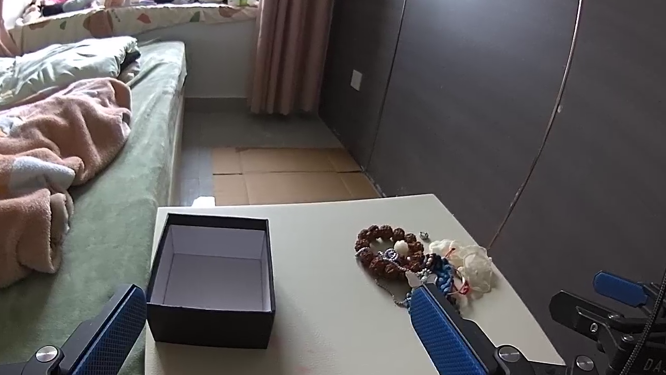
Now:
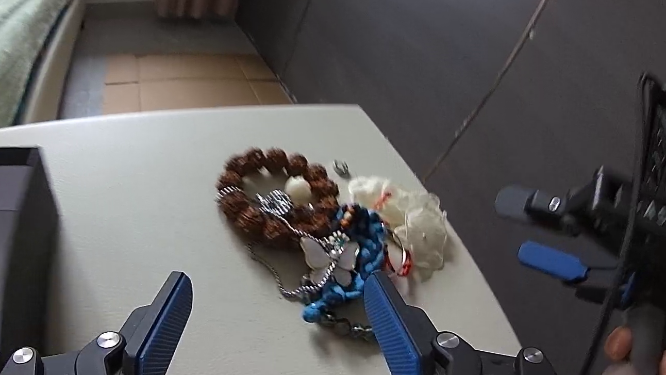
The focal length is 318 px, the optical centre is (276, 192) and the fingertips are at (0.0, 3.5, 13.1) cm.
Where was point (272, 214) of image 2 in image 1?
[389, 261]
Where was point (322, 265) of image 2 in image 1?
[418, 285]
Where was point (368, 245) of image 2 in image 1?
[442, 275]
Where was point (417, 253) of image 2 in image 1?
[472, 282]
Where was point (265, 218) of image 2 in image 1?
[385, 262]
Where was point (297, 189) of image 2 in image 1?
[400, 247]
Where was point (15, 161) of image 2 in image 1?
[253, 227]
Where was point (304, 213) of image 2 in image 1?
[405, 260]
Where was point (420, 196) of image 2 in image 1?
[472, 248]
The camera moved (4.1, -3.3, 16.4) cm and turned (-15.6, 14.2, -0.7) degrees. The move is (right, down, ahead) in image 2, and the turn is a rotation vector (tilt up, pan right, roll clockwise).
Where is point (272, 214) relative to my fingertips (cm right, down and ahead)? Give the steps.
Same point in image 1: (389, 261)
Lens distortion: too large to triangulate
Estimated depth ≈ 20.6 cm
Right of the camera = (x - centre x) × depth / focal length = (272 - 276) × 20.6 / 318 = -0.3 cm
Down from the camera = (y - centre y) × depth / focal length = (214 - 192) × 20.6 / 318 = 1.4 cm
Offset = (right, down, depth) - fingertips = (-0.3, 1.4, 20.6) - (0.0, 3.5, 13.1) = (-0.3, -2.1, 7.5) cm
Is that point where the fingertips would close? no
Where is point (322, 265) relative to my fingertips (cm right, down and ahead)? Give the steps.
Same point in image 1: (418, 285)
Lens distortion: too large to triangulate
Estimated depth ≈ 18.8 cm
Right of the camera = (x - centre x) × depth / focal length = (322 - 276) × 18.8 / 318 = 2.7 cm
Down from the camera = (y - centre y) × depth / focal length = (265 - 192) × 18.8 / 318 = 4.3 cm
Offset = (right, down, depth) - fingertips = (2.7, 4.3, 18.8) - (0.0, 3.5, 13.1) = (2.7, 0.8, 5.7) cm
Is that point where the fingertips would close? no
